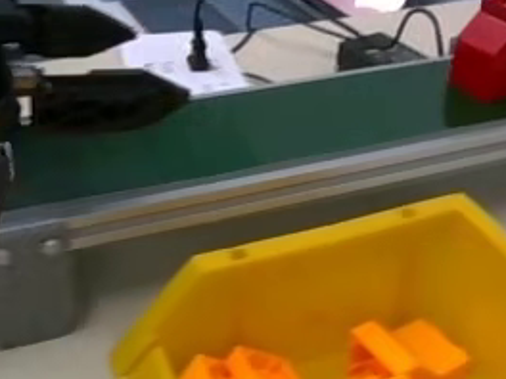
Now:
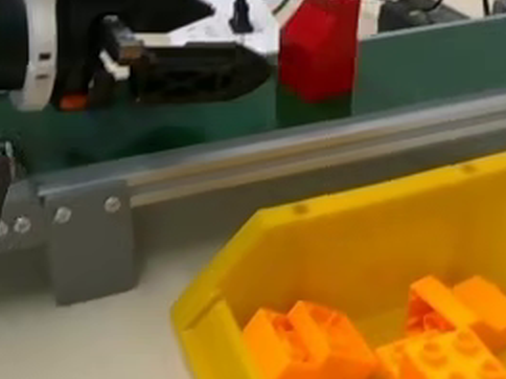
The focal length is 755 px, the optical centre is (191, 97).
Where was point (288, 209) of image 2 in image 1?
[226, 254]
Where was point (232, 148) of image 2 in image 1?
[175, 190]
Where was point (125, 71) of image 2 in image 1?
moved
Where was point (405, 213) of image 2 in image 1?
[345, 257]
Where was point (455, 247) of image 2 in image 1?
[396, 291]
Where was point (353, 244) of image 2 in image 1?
[292, 288]
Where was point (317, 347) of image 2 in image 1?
out of view
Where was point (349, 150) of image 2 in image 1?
[294, 192]
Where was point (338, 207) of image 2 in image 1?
[276, 252]
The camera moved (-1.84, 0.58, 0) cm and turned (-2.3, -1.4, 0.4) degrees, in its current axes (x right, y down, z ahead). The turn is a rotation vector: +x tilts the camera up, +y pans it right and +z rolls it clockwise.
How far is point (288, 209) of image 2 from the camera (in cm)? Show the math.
Match in image 1: (226, 254)
Lens distortion: small
With the camera's turn undone = (226, 254) rotated by (2.3, 1.4, -0.4) degrees = (245, 223)
Disparity in x = 245 - 288 = -43 px
Pixels from centre = 245 - 191 = 54 px
Depth = (focal length · move right - pixels from centre · move ahead) / disparity = (755 · (-1.84) - 54 · 0) / (-43) = (-1389.2 - 0) / (-43) = -1389.2 / (-43) = 32.3 cm
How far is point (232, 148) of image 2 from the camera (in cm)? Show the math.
Match in image 1: (175, 190)
Lens distortion: small
With the camera's turn undone = (175, 190) rotated by (2.3, 1.4, -0.4) degrees = (194, 159)
Disparity in x = 194 - 232 = -38 px
Pixels from centre = 194 - 191 = 3 px
Depth = (focal length · move right - pixels from centre · move ahead) / disparity = (755 · (-1.84) - 3 · 0) / (-38) = (-1389.2 - 0) / (-38) = -1389.2 / (-38) = 36.6 cm
